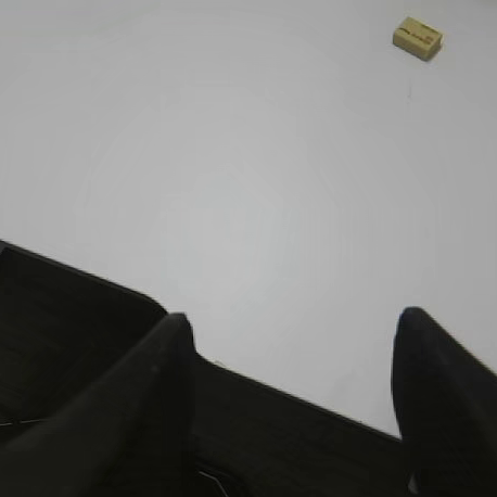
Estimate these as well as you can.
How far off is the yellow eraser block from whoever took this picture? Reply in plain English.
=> The depth is 39.8 centimeters.
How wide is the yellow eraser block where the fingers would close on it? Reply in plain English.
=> Maybe 2.3 centimeters.
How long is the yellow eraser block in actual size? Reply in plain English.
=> It's about 3.3 centimeters long.
